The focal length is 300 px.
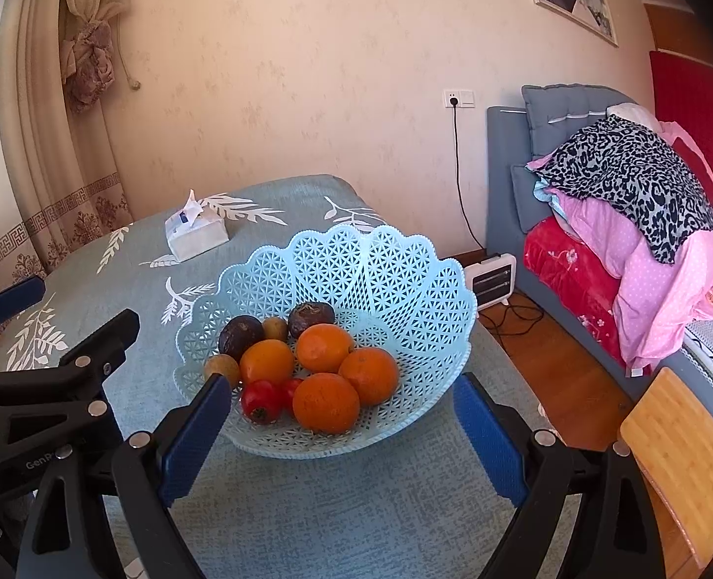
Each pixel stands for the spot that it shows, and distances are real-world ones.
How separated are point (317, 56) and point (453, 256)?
120.8 centimetres

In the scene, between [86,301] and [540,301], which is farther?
[540,301]

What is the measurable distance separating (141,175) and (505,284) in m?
1.67

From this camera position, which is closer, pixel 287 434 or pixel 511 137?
pixel 287 434

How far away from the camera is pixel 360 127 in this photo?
3.747 ft

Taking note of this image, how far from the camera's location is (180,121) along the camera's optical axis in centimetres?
91.5

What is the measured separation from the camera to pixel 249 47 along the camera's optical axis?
845 millimetres

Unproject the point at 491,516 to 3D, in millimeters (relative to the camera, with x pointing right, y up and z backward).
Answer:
(72, -116, -112)

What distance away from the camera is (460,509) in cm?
12.0

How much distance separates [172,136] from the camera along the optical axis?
933 mm

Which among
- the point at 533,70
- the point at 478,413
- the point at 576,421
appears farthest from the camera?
the point at 533,70

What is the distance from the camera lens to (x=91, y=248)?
1.663 ft

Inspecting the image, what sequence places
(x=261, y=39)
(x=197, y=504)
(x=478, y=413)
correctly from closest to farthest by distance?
(x=478, y=413), (x=197, y=504), (x=261, y=39)

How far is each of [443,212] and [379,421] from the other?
1.44 meters

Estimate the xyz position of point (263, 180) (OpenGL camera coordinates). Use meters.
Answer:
(-0.378, 0.449, -1.147)

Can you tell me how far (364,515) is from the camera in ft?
0.42

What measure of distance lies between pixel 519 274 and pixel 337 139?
1.05m

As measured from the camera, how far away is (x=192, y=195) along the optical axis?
465 mm

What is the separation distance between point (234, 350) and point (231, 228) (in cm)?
33.3

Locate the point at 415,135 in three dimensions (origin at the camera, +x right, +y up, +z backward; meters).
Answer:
(0.273, 0.689, -1.218)

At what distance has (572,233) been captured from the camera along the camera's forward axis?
1.01m

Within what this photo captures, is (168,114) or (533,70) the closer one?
(168,114)

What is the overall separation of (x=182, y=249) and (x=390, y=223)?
112.3 centimetres
